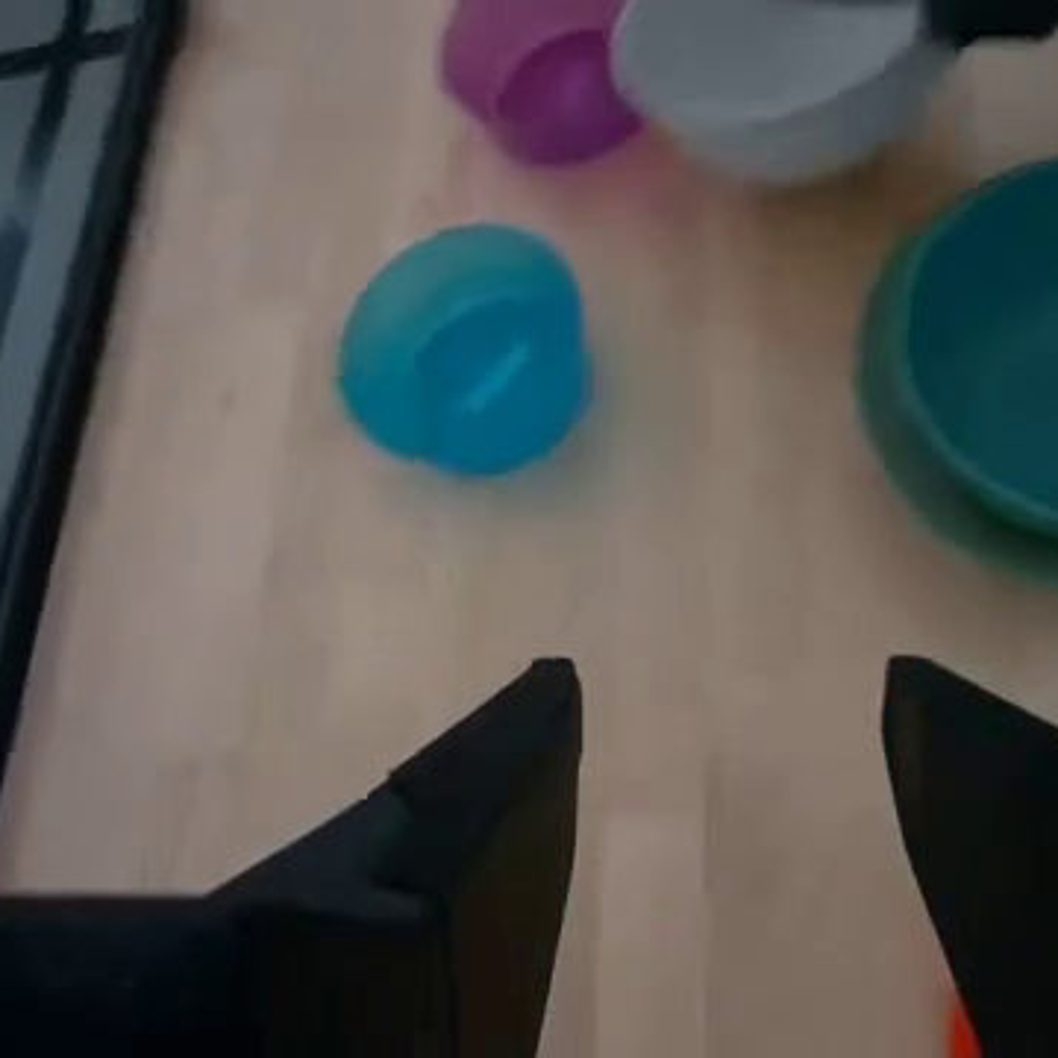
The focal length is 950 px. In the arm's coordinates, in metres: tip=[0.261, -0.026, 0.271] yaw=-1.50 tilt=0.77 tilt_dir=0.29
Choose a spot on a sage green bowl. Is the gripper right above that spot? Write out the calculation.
Sage green bowl: at (930, 492)
Going straight down, the gripper lands at: (840, 869)
Offset right in the image ≈ 0.044 m
Offset up in the image ≈ 0.120 m
Image right, in the arm's axes = (cos(yaw), sin(yaw)) = (cos(-1.50), sin(-1.50)) = (0.071, -0.997)
Image up, in the arm's axes = (-sin(yaw), cos(yaw)) = (0.997, 0.071)
Move = offset right × image right + offset up × image up = 0.044 × (0.071, -0.997) + 0.120 × (0.997, 0.071) = (0.123, -0.035) m
Target = tip + move = (0.261, -0.026) + (0.123, -0.035) = (0.384, -0.061) m
Length of the move = √(0.123² + (-0.035)²) = 0.128 m
Lined up (within 0.02 m)? 0.128 ≥ 0.02, so no
